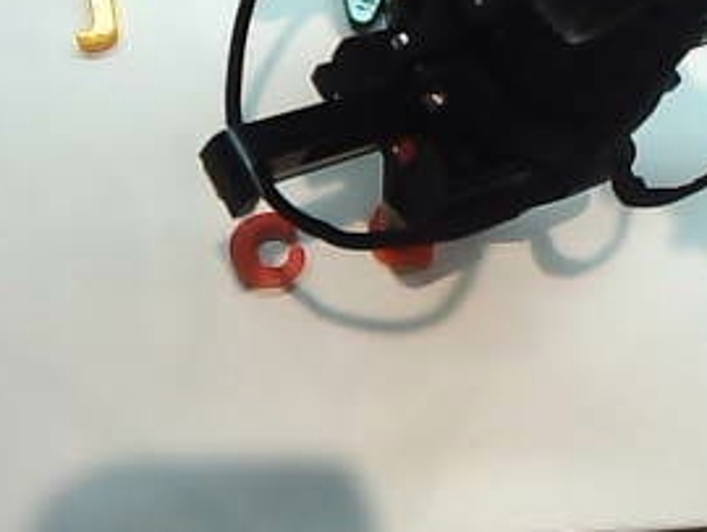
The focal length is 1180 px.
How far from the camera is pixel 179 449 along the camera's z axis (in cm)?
37.8

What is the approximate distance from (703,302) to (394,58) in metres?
0.155

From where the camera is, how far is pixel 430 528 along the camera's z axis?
37.0cm

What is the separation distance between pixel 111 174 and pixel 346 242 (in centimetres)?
10.0

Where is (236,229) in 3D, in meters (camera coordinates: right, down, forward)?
(-0.036, -0.012, 0.390)

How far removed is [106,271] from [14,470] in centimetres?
6.4

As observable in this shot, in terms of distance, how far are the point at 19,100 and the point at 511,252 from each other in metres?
0.167

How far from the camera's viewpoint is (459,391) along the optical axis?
0.381 m

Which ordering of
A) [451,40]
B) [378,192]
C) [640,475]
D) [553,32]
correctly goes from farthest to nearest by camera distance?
[378,192], [640,475], [451,40], [553,32]

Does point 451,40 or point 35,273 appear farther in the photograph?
point 35,273

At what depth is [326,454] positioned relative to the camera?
1.235 ft

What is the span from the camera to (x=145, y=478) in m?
0.376

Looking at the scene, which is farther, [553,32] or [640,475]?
[640,475]

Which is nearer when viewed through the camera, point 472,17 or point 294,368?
point 472,17

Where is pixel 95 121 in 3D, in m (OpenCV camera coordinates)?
(-0.083, -0.047, 0.405)

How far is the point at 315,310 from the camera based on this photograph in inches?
15.28

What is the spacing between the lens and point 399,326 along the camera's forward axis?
386 millimetres

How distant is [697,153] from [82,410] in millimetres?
216

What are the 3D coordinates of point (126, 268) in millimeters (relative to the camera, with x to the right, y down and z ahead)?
(-70, 0, 392)

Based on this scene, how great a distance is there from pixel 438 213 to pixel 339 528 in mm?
118

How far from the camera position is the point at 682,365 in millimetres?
382

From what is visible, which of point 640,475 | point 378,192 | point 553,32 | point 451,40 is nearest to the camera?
point 553,32

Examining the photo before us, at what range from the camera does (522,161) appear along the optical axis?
0.296 metres
